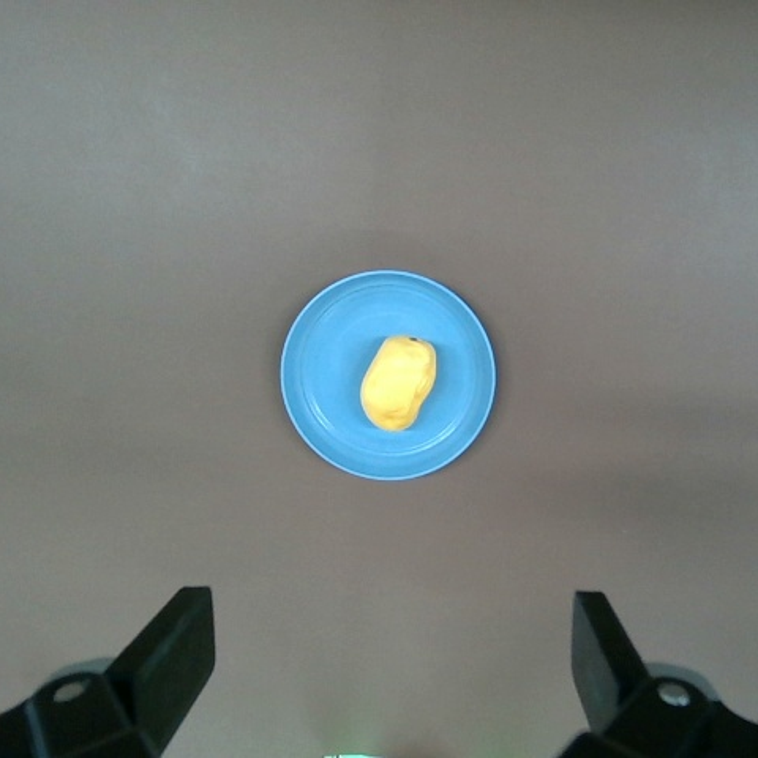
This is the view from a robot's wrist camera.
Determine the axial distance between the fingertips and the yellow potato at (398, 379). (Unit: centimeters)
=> 38.1 centimeters.
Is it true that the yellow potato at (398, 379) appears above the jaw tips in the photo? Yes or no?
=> Yes.
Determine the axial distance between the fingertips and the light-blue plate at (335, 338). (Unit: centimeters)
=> 42.1 centimeters.
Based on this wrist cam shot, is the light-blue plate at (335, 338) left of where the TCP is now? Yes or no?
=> Yes.
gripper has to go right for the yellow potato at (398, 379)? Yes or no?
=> No.
